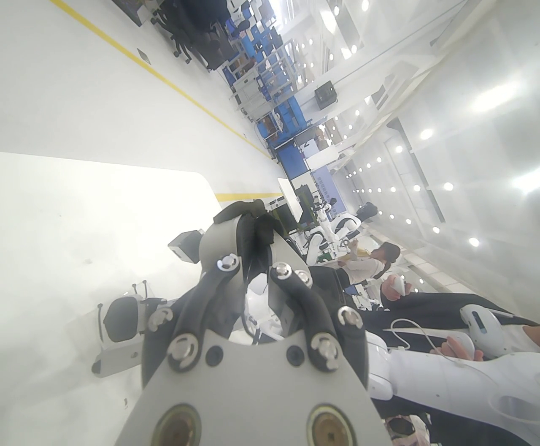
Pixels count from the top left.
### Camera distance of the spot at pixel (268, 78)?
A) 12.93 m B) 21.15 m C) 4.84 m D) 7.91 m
C) 4.84 m

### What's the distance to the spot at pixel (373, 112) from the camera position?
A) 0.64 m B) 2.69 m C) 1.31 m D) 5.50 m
D) 5.50 m

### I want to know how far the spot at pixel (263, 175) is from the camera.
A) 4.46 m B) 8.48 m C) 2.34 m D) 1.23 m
A) 4.46 m

